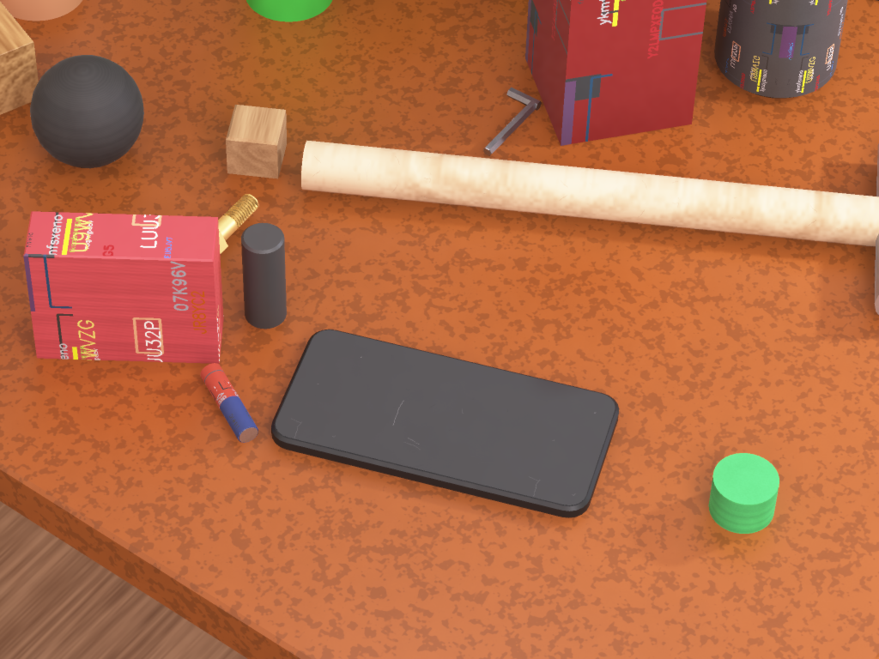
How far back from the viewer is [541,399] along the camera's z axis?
1.30 meters

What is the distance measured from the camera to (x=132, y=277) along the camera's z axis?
128.0cm

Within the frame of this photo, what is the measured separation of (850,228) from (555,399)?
181mm

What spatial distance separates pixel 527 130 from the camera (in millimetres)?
1435

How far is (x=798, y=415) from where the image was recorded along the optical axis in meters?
1.31

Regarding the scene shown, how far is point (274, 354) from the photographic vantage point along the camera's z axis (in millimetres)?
1328

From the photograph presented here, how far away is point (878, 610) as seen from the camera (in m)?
1.23

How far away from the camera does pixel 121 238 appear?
1278mm

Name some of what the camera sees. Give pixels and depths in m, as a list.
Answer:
- box [124,287]: 1.284 m
- cylinder [263,275]: 1.310 m

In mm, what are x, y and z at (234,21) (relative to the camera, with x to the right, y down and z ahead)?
(-109, -165, 1488)

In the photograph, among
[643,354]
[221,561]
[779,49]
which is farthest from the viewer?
[779,49]

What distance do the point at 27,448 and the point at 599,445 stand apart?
26.4 cm

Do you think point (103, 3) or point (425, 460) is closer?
point (425, 460)

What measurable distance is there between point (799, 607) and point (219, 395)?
28.6 centimetres

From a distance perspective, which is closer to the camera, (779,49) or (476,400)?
(476,400)

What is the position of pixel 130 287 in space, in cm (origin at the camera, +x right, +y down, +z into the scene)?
(-14.3, -1.9, 128.5)

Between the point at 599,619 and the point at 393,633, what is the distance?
3.60 inches

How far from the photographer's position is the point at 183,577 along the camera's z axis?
4.064 feet
